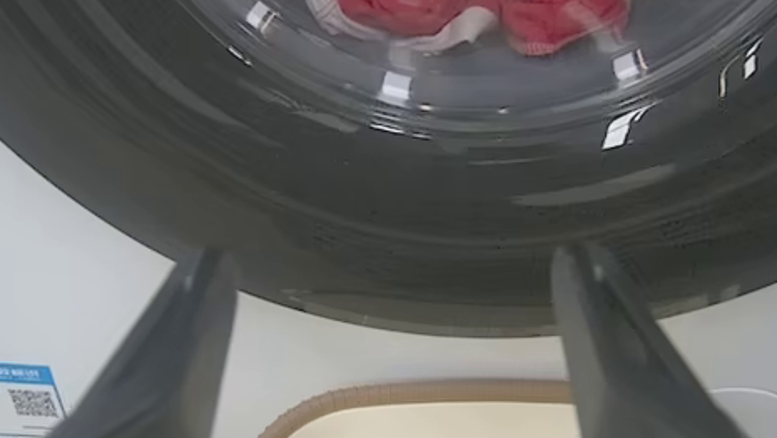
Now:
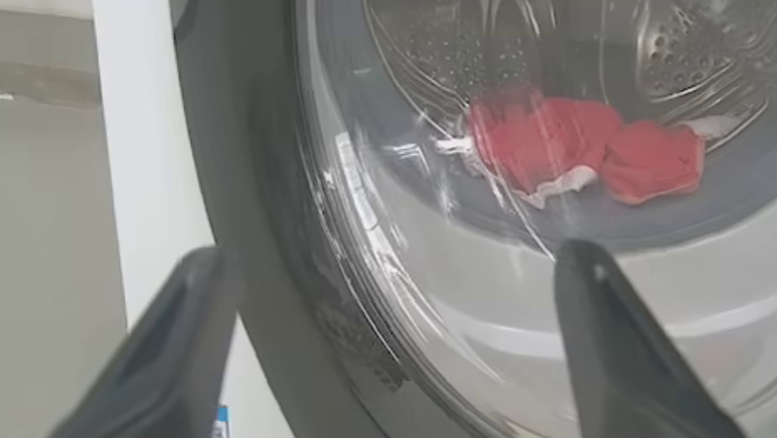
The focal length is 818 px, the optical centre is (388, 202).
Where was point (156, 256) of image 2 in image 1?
out of view
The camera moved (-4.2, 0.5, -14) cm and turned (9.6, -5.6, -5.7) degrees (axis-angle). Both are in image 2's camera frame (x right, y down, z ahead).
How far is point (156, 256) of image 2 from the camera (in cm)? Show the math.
Same point in image 1: out of view, so can't triangulate
Depth ≈ 56.5 cm
